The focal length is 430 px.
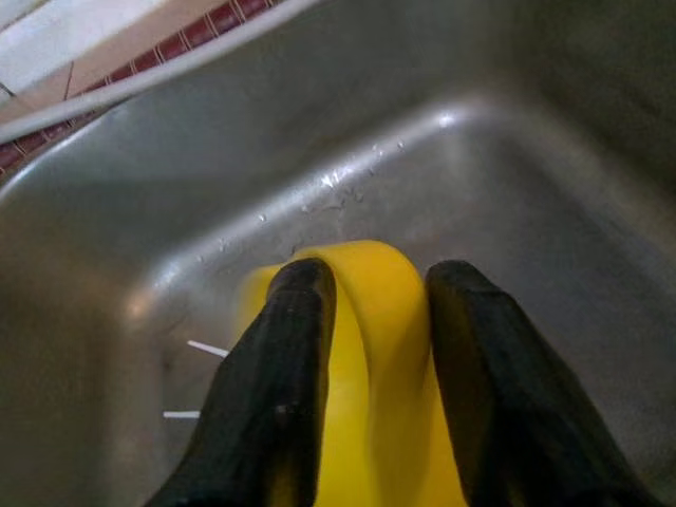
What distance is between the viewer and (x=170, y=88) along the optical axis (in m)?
0.26

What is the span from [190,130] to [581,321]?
27.5cm

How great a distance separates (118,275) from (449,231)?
10.19 inches

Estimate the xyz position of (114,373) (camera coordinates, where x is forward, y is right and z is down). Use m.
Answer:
(0.318, -0.166, 0.093)

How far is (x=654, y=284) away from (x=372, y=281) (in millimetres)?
230

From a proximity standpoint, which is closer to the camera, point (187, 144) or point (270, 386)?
point (270, 386)

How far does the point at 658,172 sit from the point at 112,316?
1.256ft

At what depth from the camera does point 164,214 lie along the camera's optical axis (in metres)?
0.33

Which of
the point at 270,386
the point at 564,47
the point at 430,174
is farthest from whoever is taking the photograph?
the point at 430,174

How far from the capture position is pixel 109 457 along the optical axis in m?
0.28

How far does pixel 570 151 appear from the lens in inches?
11.14

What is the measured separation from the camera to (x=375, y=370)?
86 mm

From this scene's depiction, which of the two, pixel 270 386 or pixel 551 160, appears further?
pixel 551 160

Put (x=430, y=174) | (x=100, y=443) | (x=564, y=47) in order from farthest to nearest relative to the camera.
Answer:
(x=430, y=174) > (x=100, y=443) > (x=564, y=47)

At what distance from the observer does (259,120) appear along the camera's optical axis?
0.29 metres

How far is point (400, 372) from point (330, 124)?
257 mm

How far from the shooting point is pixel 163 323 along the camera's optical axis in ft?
1.15

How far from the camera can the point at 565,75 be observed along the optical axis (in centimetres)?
26.2

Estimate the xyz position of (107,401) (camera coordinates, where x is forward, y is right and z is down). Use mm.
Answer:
(302, -163, 109)

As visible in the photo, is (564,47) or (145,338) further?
(145,338)

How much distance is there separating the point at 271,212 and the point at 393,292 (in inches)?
10.85

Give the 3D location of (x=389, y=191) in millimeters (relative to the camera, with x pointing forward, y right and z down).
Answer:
(343, 44, -47)

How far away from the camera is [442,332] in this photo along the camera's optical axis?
0.08 metres
